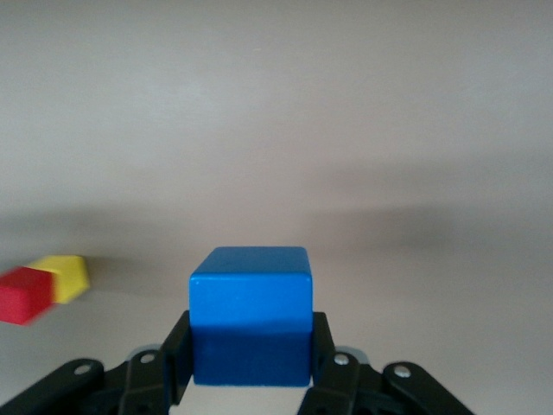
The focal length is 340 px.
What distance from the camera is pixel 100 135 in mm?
434

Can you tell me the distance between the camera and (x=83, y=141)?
1.439 ft

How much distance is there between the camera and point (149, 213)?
45.3cm

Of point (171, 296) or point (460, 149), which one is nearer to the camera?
point (460, 149)

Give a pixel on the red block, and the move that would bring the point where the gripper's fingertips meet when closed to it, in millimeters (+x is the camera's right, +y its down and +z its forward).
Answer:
(25, 294), offset (-277, 38, 213)

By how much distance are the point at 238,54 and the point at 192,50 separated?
5.7 cm

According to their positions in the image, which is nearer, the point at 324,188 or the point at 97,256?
the point at 324,188

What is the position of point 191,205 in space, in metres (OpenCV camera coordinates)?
(-0.116, -0.005, 0.444)

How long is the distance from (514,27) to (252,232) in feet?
1.240

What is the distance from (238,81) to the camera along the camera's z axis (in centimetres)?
40.1

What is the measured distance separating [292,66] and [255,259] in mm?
300

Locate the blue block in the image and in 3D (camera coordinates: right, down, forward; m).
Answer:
(250, 324), at (-0.012, 0.047, 0.137)

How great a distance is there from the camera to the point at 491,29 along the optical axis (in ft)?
1.187

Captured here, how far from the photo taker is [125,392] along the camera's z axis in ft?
0.301

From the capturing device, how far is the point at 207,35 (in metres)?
0.393

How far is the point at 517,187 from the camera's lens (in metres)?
0.397

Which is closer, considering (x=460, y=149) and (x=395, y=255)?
(x=460, y=149)

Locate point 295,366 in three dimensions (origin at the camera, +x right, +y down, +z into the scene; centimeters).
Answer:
(0.7, 6.5, 13.7)

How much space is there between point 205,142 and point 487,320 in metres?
0.437
